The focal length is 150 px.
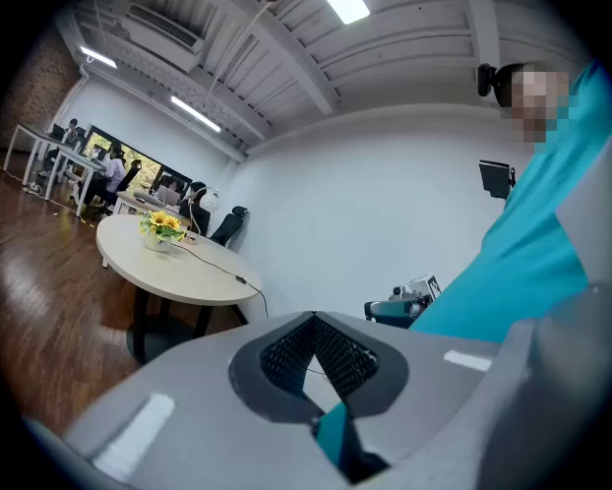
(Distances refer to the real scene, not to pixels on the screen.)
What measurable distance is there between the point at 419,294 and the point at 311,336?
28.8 cm

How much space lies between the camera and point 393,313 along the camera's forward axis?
22.0 cm

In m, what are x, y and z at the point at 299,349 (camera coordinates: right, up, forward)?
(-0.004, -0.064, 0.080)

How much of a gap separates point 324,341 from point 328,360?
13mm

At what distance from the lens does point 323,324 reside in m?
0.087

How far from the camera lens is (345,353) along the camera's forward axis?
0.216ft

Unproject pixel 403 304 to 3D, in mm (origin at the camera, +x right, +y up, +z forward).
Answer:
(172, -106, 224)

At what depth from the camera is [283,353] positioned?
0.068 metres

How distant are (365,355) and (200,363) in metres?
0.070

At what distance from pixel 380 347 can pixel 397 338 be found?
0.015m

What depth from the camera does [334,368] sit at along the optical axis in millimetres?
75

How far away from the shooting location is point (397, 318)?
22.0 cm

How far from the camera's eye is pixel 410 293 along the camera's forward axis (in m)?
0.271

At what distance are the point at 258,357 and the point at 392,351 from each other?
57mm

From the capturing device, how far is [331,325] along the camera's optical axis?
80mm

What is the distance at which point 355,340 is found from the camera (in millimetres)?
62

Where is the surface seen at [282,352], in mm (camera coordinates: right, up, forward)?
(-12, -56, 67)
